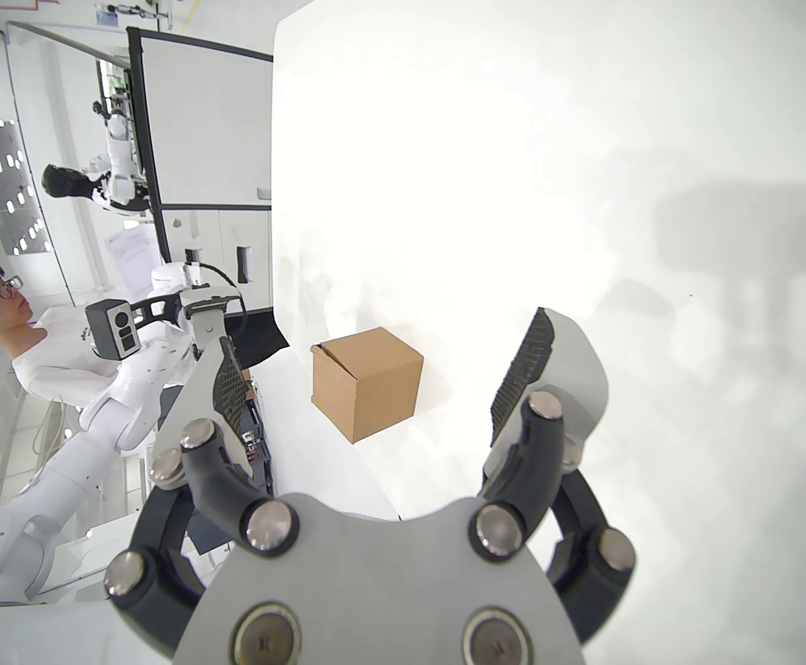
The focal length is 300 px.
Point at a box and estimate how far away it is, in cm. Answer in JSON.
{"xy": [365, 375], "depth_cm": 27.3}
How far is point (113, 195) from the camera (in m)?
1.561
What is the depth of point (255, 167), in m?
0.798
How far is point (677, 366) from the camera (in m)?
0.143
